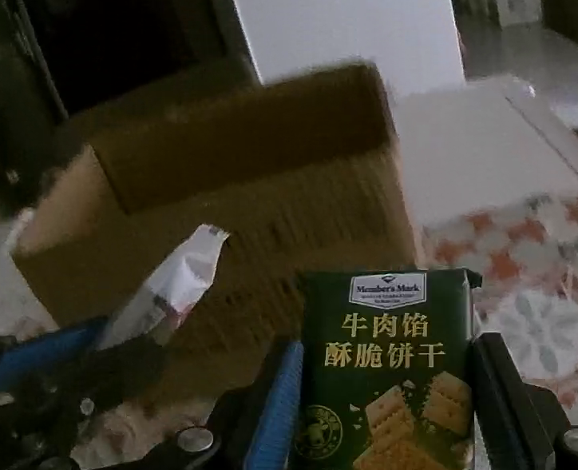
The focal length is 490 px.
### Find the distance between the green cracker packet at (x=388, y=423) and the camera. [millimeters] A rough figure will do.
106

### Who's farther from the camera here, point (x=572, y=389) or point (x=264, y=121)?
point (x=264, y=121)

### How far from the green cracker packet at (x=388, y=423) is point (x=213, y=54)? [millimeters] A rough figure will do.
1517

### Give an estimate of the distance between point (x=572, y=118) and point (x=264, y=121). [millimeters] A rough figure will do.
1956

